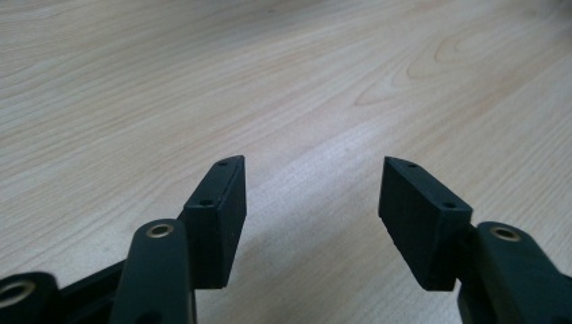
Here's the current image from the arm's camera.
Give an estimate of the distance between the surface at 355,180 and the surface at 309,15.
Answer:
about 141 millimetres
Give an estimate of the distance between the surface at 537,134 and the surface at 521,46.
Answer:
about 88 millimetres
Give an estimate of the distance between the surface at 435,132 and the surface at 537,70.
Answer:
about 108 millimetres
